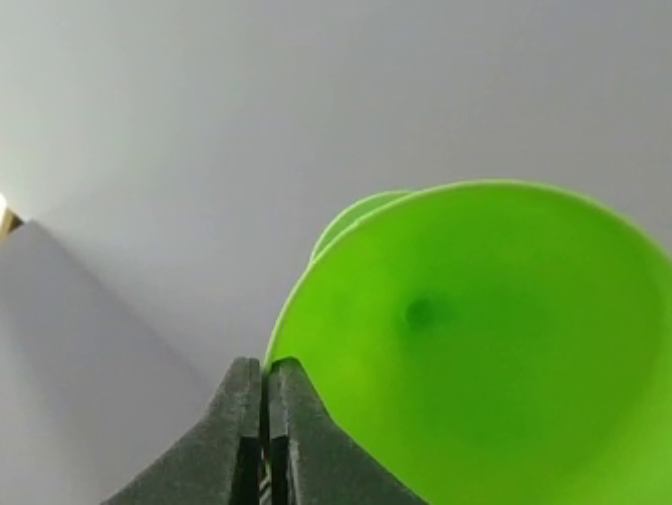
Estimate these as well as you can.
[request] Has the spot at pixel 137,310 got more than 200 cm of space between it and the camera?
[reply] no
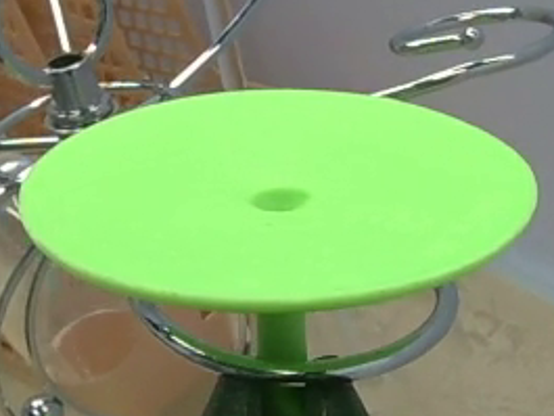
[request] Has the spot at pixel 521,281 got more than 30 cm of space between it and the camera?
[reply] yes
